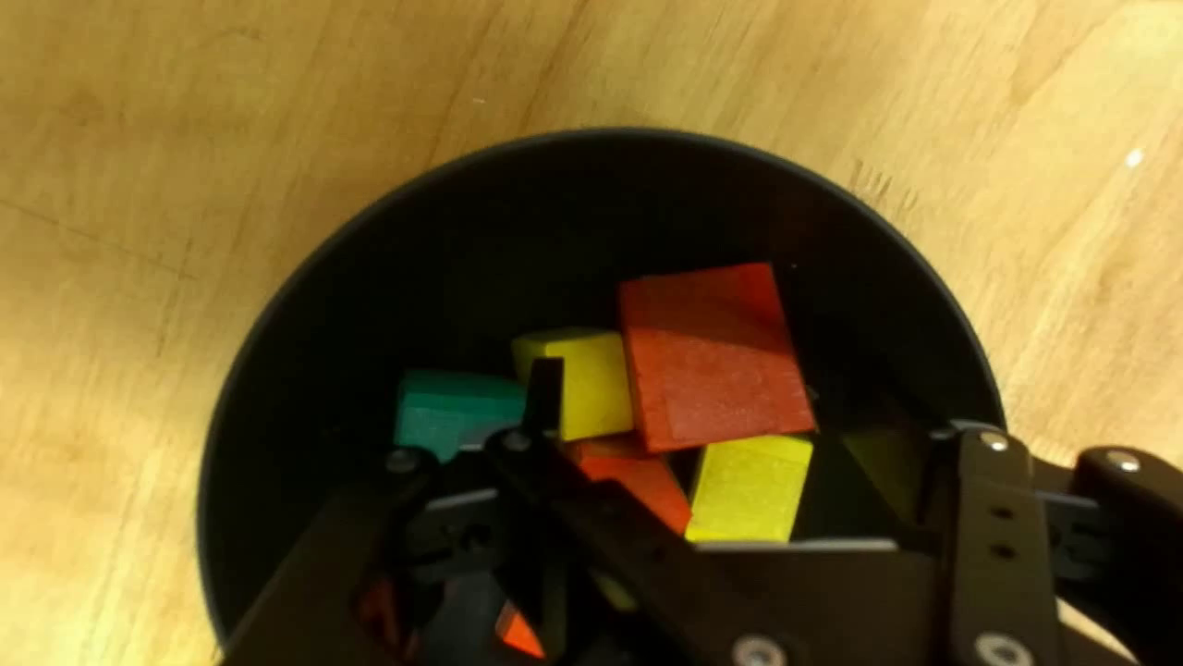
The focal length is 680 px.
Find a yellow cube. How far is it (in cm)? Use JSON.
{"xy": [589, 348], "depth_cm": 17.6}
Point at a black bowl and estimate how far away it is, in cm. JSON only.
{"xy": [491, 252], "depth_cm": 17.5}
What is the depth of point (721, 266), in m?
0.176
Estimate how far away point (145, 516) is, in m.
0.201
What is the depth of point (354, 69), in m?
0.180
